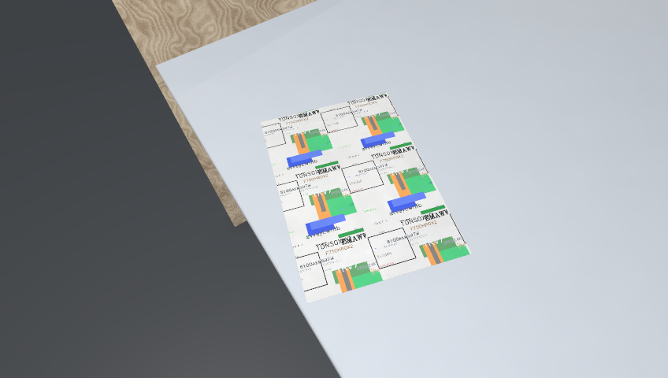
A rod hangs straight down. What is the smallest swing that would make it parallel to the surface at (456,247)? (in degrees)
90°
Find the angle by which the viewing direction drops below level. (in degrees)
57°
